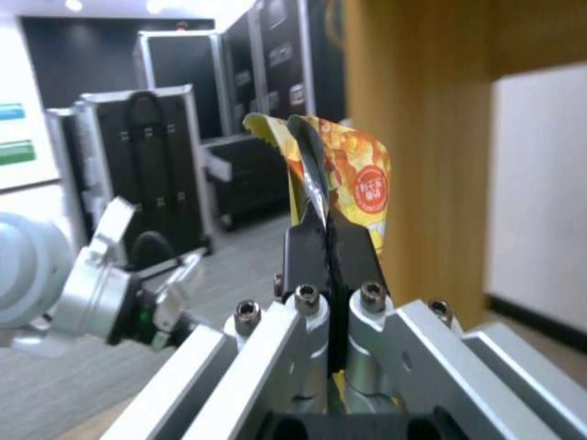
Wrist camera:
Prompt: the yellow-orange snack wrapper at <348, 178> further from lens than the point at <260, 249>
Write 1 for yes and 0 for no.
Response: 0

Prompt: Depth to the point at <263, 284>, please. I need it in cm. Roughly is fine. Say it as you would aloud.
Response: one hundred thirty-four centimetres

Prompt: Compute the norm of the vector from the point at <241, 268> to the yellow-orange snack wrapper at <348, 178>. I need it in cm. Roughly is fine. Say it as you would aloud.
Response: one hundred forty-four centimetres

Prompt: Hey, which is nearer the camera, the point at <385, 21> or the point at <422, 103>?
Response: the point at <385, 21>

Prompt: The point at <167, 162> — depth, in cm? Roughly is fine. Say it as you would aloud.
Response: one hundred sixty-two centimetres

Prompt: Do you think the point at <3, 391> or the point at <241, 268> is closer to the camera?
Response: the point at <3, 391>

